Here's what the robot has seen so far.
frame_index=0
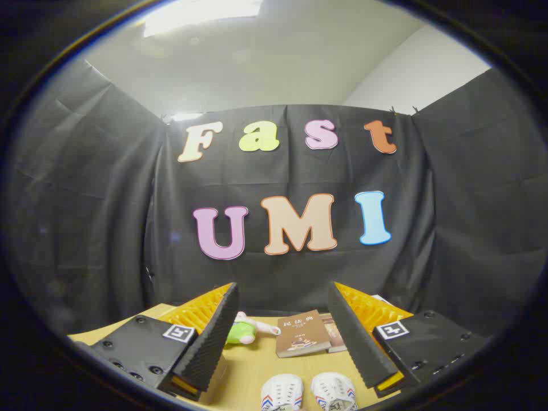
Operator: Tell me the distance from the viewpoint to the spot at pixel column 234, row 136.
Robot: 1134 mm
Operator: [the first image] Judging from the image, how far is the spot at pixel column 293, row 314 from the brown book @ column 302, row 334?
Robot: 372 mm
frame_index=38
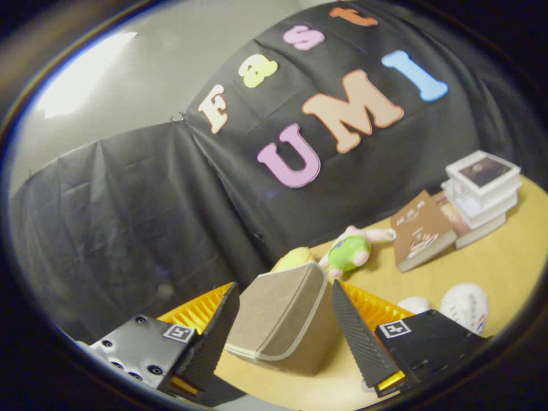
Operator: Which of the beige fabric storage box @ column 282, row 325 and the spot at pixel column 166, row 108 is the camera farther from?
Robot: the spot at pixel column 166, row 108
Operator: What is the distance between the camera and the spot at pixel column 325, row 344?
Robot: 252 mm
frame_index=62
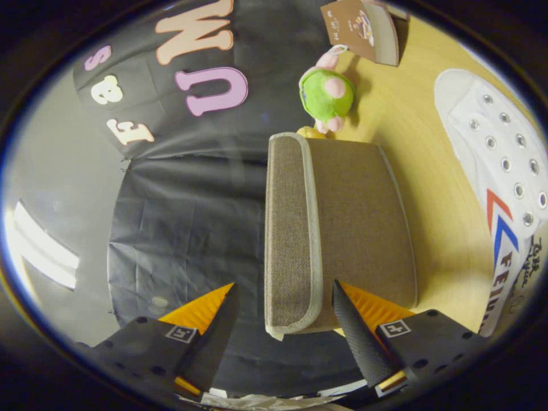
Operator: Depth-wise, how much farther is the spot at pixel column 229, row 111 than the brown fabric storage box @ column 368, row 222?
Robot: 598 mm
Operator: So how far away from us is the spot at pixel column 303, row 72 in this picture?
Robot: 541 mm
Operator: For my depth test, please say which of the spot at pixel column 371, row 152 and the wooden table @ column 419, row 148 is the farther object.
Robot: the spot at pixel column 371, row 152
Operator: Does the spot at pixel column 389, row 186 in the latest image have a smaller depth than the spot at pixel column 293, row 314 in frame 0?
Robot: yep
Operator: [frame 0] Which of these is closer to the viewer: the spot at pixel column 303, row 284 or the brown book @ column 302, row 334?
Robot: the brown book @ column 302, row 334
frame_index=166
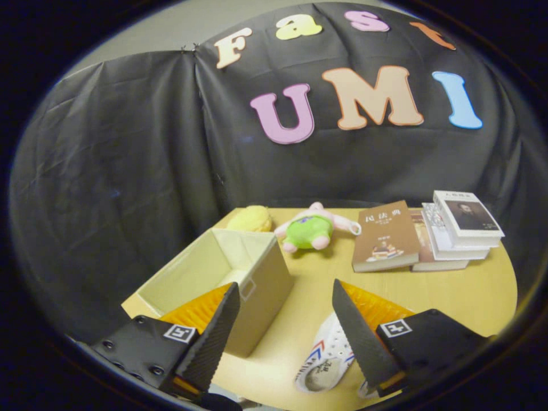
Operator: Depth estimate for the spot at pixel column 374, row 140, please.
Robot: 635 mm
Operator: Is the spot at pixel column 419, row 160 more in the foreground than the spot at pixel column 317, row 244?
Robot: nope
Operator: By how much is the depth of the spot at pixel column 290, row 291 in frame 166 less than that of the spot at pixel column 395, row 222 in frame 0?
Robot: 437 mm
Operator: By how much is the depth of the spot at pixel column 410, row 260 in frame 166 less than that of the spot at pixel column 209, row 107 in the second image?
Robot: 783 mm
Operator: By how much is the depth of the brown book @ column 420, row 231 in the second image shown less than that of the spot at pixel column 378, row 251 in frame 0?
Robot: 452 mm
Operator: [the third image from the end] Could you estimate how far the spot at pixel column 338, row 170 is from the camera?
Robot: 820 mm
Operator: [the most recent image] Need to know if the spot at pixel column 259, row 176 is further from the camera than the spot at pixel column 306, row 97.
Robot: yep
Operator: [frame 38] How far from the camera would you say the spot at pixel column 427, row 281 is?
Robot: 265 mm
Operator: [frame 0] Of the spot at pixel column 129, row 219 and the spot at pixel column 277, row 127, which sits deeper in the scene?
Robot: the spot at pixel column 277, row 127
